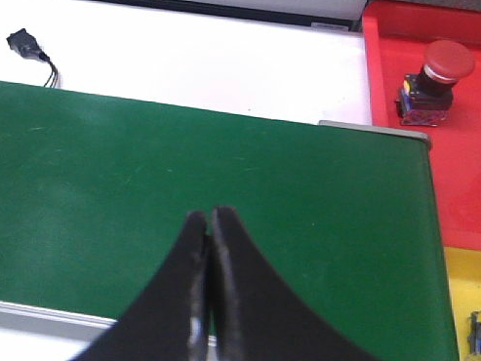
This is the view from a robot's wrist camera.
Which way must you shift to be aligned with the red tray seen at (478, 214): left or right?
Right.
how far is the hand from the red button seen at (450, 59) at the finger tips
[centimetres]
31.2 cm.
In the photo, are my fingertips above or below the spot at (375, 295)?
Above.
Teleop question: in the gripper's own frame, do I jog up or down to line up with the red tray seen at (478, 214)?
Down.
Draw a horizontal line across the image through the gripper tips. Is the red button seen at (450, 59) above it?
Yes.
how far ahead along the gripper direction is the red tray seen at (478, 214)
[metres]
0.215 m.
